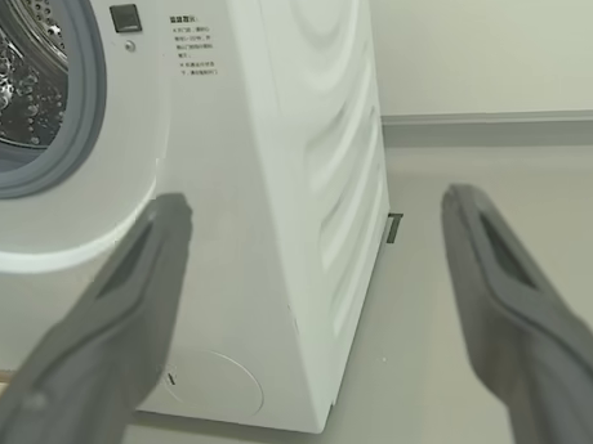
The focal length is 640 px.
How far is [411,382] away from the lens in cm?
75.0

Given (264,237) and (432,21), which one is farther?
(432,21)

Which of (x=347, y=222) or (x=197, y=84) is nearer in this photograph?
(x=197, y=84)

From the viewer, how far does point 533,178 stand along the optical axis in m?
1.05

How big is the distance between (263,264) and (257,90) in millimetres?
159

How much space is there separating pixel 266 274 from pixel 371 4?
0.64m

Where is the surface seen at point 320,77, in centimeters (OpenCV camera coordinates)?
(2.3, -14.2, 62.0)

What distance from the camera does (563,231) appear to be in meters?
0.93

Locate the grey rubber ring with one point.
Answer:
[83,90]

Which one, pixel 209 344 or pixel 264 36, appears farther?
pixel 209 344

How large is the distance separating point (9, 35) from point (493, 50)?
753mm

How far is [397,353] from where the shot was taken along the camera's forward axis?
31.08 inches

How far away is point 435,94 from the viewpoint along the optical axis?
111.2cm

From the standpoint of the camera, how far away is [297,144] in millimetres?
565

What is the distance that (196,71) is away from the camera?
0.47m

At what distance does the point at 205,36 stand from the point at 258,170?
0.376 ft

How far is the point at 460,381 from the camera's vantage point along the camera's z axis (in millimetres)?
736

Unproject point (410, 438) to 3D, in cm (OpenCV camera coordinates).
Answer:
(11.8, 22.2, 69.2)
